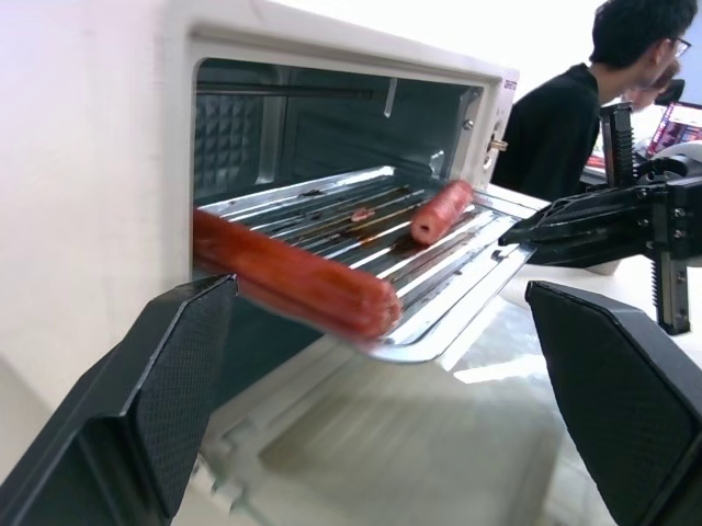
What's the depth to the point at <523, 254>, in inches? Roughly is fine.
It's 9 in away.
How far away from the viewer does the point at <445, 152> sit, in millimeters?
Around 361 mm.
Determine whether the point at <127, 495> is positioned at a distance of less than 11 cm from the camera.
Yes
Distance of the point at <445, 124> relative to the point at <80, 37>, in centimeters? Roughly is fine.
Roughly 28 cm in a straight line.
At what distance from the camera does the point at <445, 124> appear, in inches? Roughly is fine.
About 14 in.
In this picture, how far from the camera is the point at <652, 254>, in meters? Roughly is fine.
It's roughly 0.20 m from the lens.
